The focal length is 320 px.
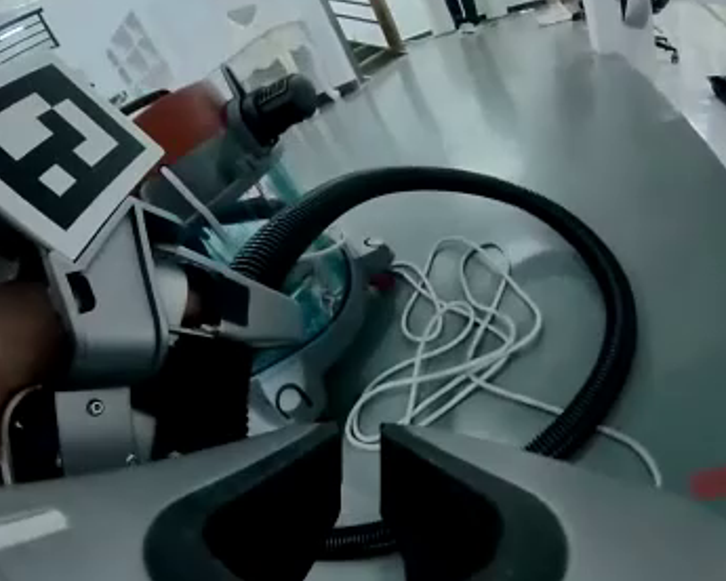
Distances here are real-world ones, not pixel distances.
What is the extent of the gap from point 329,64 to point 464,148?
7.170ft

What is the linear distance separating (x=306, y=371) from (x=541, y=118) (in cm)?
90.3

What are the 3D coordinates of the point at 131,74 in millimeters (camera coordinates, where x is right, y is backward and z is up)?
(-2706, -2729, 2460)

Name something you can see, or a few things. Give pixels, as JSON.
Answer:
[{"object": "tangled white cord", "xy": [455, 318]}, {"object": "floor", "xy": [699, 329]}]

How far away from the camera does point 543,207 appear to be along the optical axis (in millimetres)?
435

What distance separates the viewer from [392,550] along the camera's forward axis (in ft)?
0.964

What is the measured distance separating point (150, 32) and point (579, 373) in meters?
4.153

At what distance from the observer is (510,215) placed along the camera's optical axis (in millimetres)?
558

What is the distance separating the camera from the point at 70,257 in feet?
0.217

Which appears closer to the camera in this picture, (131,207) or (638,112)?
(131,207)

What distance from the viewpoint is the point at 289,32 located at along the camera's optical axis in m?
1.979

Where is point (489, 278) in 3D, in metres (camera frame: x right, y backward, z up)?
(0.199, -0.484, 0.017)

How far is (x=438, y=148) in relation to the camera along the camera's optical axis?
90.1cm

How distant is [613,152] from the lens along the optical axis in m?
0.540

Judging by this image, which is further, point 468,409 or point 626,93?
point 626,93

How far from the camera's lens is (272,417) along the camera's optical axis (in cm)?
47.9

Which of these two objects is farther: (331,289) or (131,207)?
(331,289)

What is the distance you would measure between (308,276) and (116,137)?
32.3cm
